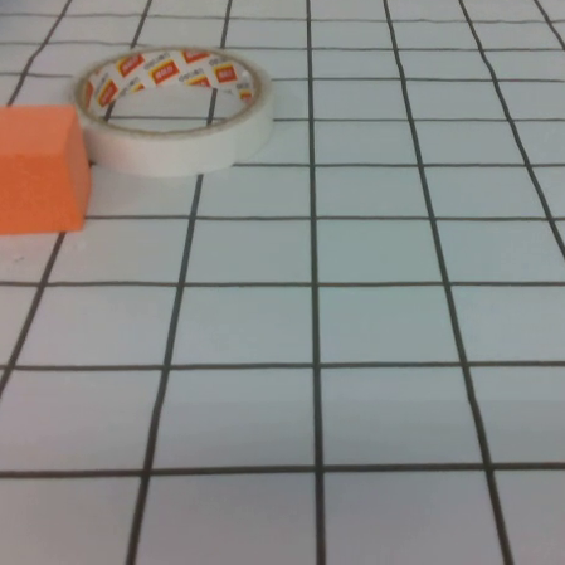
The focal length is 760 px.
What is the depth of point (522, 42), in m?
0.41
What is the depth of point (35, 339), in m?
0.24
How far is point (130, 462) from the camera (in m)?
0.21
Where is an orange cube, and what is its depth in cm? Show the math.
Pixel: (22, 156)
Endpoints: (22, 106), (27, 231)
Size in the image = √((27 - 22)² + (231 - 106)²) = 125 px
Physical size ≈ 4.5 cm
Depth = focal length × physical size / size in the image = 760 × 4.5 / 125 = 27.4 cm
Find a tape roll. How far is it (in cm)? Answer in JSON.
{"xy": [209, 149], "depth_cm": 30.5}
